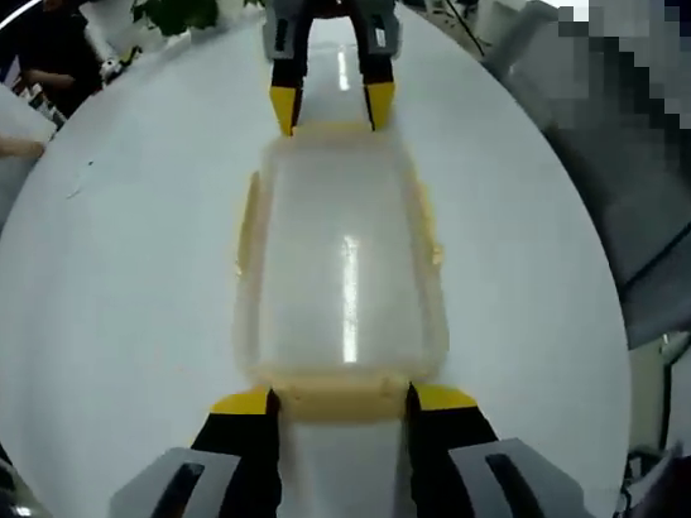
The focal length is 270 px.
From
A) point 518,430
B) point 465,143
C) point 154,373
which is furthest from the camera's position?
point 465,143

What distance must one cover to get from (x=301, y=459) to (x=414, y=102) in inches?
12.00

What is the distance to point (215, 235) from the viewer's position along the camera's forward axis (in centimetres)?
16.9

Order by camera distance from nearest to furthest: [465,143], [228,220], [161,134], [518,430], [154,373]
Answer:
[518,430]
[154,373]
[228,220]
[465,143]
[161,134]

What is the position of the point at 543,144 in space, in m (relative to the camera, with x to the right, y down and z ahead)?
(0.215, -0.125, 0.211)

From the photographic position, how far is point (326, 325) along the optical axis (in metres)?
0.140

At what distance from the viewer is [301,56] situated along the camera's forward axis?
159 millimetres

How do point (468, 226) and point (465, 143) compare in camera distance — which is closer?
point (468, 226)

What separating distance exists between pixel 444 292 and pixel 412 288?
0.063ft

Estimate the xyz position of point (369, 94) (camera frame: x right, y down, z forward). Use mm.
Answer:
(18, -123, 172)

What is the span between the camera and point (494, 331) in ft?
0.443

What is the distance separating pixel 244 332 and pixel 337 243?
77 mm

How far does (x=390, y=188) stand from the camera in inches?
7.10

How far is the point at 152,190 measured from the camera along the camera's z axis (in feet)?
0.645

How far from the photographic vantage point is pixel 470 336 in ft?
0.442

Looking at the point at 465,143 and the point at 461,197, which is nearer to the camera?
the point at 461,197

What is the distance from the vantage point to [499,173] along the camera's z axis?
0.188 meters

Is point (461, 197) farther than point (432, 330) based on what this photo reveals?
Yes

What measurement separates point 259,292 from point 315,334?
41 millimetres

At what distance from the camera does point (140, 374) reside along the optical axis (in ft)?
0.414

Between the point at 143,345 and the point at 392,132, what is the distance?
253 millimetres

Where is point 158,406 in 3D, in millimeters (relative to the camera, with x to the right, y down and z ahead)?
(-117, 91, 118)

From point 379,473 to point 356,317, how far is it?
8.8cm
